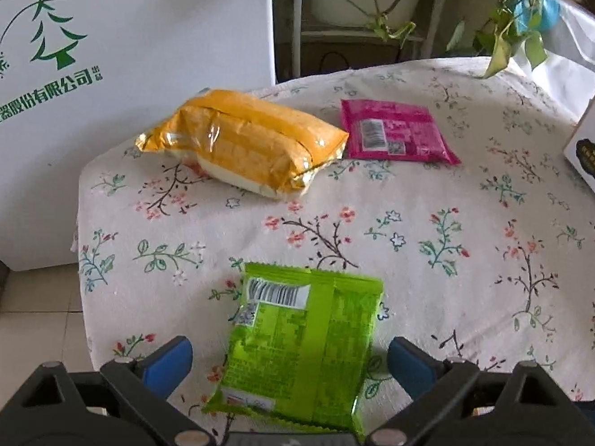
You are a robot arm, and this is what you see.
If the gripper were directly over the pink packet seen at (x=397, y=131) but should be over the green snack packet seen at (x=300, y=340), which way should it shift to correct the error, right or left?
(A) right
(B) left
B
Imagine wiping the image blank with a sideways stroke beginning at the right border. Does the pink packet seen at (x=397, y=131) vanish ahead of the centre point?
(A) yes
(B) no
A
